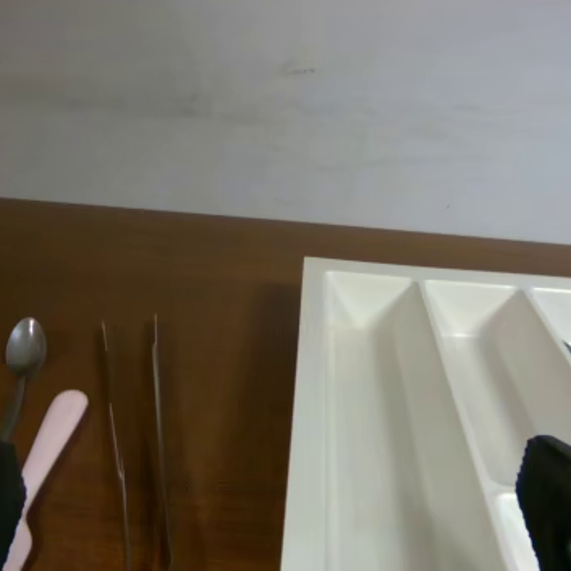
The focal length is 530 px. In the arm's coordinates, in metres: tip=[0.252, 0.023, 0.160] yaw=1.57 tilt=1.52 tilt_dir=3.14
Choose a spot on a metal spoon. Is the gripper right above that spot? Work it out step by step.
Metal spoon: at (26, 342)
Going straight down, the gripper lands: below the image
Error right in the image ~ -0.169 m
Error up in the image ~ 0.237 m
Image right, in the arm's axes = (cos(yaw), sin(yaw)) = (cos(1.57), sin(1.57)) = (0.001, 1.000)
Image up, in the arm's axes = (-sin(yaw), cos(yaw)) = (-1.000, 0.001)
Move = error right * image right + error up * image up = -0.169 * (0.001, 1.000) + 0.237 * (-1.000, 0.001) = (-0.237, -0.169) m
New position = tip + move = (0.252, 0.023) + (-0.237, -0.169) = (0.015, -0.146) m
Distance to move = sqrt((-0.237)**2 + (-0.169)**2) = 0.291 m
Lined up (within 0.02 m)? 0.291 >= 0.02, so no
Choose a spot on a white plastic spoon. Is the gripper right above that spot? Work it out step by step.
White plastic spoon: at (67, 408)
Going straight down, the gripper lands: below the image
Error right in the image ~ -0.124 m
Error up in the image ~ 0.185 m
Image right, in the arm's axes = (cos(yaw), sin(yaw)) = (cos(1.57), sin(1.57)) = (0.001, 1.000)
Image up, in the arm's axes = (-sin(yaw), cos(yaw)) = (-1.000, 0.001)
Move = error right * image right + error up * image up = -0.124 * (0.001, 1.000) + 0.185 * (-1.000, 0.001) = (-0.185, -0.124) m
New position = tip + move = (0.252, 0.023) + (-0.185, -0.124) = (0.067, -0.101) m
Distance to move = sqrt((-0.185)**2 + (-0.124)**2) = 0.223 m
Lined up (within 0.02 m)? 0.223 >= 0.02, so no
